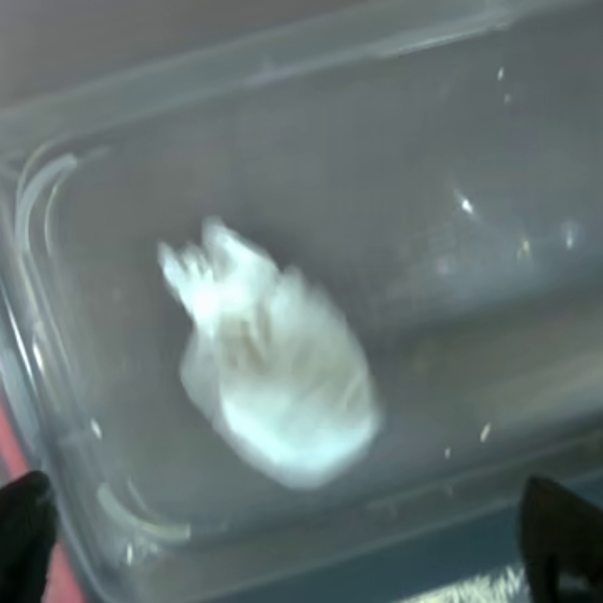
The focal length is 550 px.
> how wide would u say the white tissue is
Roughly 0.06 meters.
> Tell me how long the white tissue is, end to end.
Around 0.10 meters, longest side.
